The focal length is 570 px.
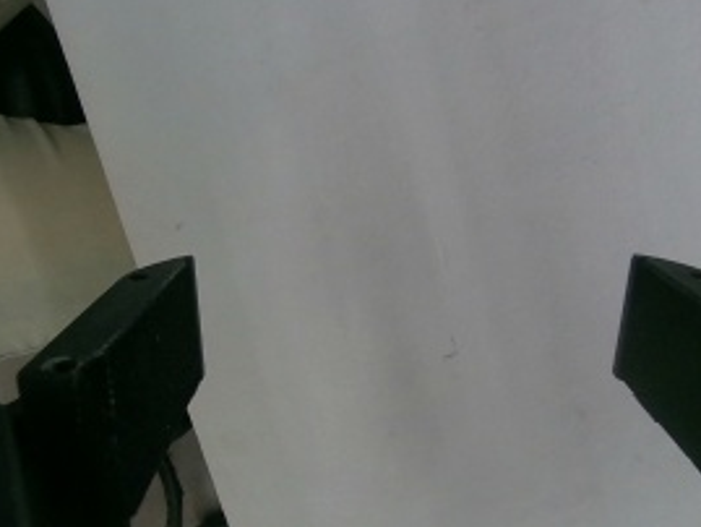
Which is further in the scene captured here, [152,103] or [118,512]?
[152,103]

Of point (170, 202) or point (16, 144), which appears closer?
point (170, 202)

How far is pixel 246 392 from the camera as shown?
209 mm

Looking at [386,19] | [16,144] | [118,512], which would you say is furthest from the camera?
[16,144]

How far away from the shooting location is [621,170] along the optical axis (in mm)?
197

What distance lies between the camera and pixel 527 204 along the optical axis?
0.653 ft

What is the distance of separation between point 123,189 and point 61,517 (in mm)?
151

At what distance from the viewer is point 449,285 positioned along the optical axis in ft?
0.665

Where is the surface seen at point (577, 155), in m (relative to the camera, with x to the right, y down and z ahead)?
(0.080, -0.038, 0.197)

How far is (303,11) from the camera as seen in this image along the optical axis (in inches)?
7.67

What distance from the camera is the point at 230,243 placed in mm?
203

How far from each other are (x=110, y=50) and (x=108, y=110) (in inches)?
0.82

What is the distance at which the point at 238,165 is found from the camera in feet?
0.658

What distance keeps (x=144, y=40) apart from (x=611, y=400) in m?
0.211

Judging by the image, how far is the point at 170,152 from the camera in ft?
0.659

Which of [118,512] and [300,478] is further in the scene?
[300,478]

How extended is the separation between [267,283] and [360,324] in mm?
37

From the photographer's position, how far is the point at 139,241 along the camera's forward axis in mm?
204

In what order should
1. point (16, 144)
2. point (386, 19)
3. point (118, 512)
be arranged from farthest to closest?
point (16, 144)
point (386, 19)
point (118, 512)

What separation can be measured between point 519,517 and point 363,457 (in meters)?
0.063

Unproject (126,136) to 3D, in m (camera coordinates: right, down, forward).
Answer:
(-0.079, -0.045, 0.201)

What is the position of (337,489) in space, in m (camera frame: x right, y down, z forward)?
(-0.005, 0.084, 0.211)

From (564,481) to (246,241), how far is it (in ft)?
0.480
